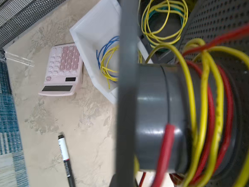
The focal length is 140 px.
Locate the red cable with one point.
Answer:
(166, 146)

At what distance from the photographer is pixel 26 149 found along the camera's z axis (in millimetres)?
447

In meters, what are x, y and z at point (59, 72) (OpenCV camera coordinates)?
(-0.178, -0.053, 0.401)

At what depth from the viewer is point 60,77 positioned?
0.398 metres

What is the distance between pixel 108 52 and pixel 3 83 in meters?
0.479

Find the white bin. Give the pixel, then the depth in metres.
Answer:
[92,29], 0.349 metres

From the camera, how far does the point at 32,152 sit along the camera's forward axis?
438 millimetres

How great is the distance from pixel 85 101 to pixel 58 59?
142mm

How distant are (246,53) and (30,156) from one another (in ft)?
1.799

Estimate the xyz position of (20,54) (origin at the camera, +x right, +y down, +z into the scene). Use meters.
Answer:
(-0.361, -0.125, 0.507)

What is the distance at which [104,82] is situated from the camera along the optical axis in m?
0.319

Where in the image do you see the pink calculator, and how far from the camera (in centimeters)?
(61, 69), 40.2 centimeters

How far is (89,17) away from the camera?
32.5 cm

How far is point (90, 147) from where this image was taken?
0.370 metres

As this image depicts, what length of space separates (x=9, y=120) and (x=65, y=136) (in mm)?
284

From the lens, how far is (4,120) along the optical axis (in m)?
0.510

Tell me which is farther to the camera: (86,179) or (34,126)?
(34,126)

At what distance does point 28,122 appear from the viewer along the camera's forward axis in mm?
458

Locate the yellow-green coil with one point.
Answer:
(163,18)

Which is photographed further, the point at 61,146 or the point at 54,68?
the point at 54,68

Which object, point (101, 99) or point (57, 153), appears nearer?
point (101, 99)

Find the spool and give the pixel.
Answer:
(154, 111)

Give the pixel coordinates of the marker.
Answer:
(67, 164)
